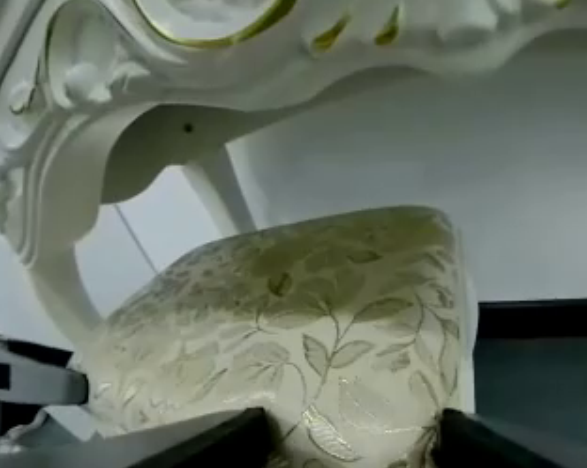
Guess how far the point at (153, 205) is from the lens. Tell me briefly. Somewhere near 85.2 centimeters.
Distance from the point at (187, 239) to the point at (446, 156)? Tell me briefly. Roughly 72.5 centimeters in a straight line.
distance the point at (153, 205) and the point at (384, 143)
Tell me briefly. Somewhere around 70.2 centimeters.
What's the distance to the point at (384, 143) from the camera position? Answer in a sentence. Its depth is about 44.8 centimeters.
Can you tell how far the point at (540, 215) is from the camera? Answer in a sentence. The camera is 35.5 centimeters from the point at (540, 215).
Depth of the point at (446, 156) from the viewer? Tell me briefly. About 40.3 centimeters.
